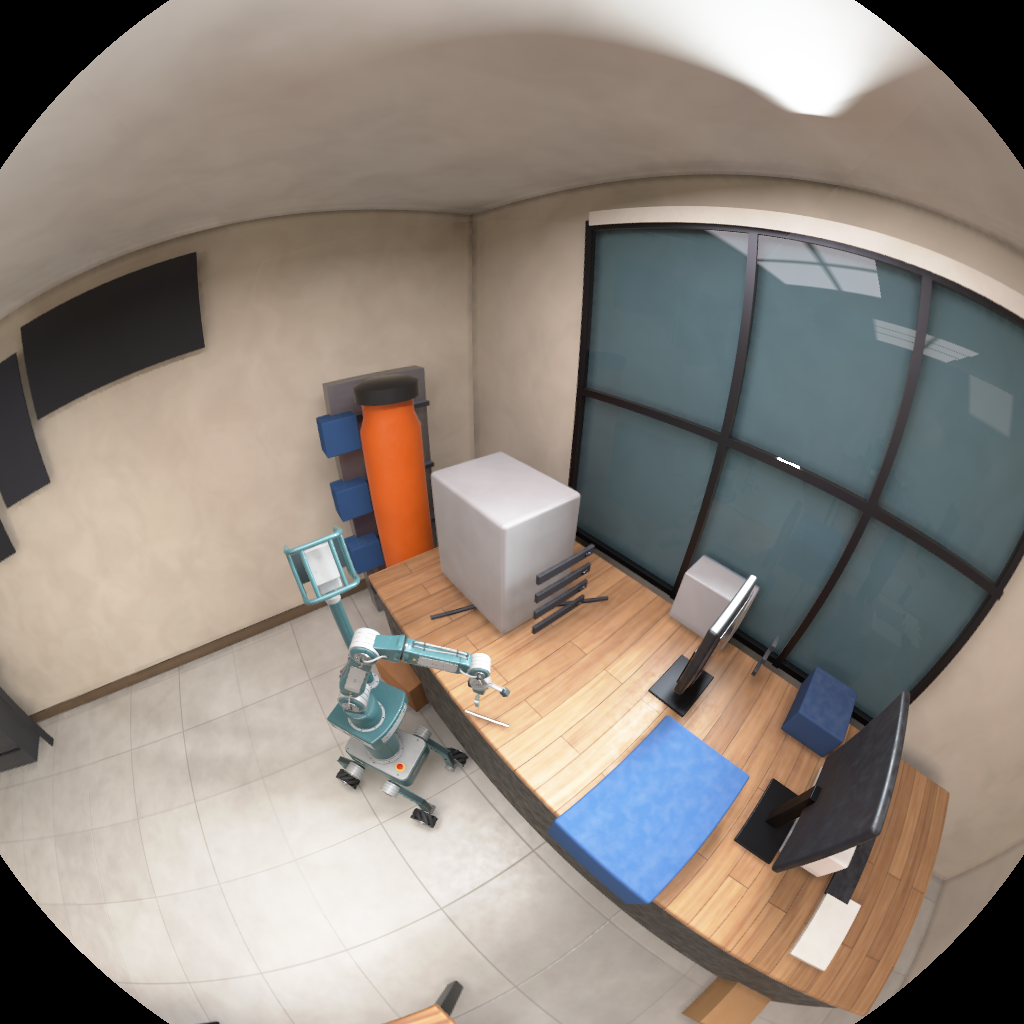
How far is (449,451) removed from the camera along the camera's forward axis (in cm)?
309.1

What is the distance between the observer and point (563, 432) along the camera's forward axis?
2313mm

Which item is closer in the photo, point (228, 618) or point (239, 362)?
point (239, 362)

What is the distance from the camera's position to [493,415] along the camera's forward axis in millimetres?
2853

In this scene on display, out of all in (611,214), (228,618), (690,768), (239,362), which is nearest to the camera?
(690,768)

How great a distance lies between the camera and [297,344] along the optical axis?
76.05 inches

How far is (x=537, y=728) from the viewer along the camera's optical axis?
1.273 meters

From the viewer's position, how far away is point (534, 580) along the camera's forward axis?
1.627 metres

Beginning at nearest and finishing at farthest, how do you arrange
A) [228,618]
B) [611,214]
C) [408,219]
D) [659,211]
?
[659,211], [611,214], [408,219], [228,618]

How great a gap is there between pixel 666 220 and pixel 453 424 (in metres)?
2.229

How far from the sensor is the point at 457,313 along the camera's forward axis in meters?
2.545

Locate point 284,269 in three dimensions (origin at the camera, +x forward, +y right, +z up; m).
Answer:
(1.635, -1.396, 1.488)

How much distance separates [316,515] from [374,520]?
1.658 ft

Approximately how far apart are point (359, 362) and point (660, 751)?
8.859ft

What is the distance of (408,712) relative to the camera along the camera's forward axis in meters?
2.133

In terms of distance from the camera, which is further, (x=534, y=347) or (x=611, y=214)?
(x=534, y=347)

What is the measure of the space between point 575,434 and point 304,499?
76.74 inches

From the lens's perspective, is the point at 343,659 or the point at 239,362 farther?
the point at 343,659

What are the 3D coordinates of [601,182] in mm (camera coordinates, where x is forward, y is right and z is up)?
(1358, 467, 1718)

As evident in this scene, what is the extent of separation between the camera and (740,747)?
1.103 metres

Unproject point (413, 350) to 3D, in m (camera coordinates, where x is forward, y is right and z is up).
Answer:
(2.477, -0.720, 1.180)

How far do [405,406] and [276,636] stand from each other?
2.230 meters

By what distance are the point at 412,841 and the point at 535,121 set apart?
3.262m
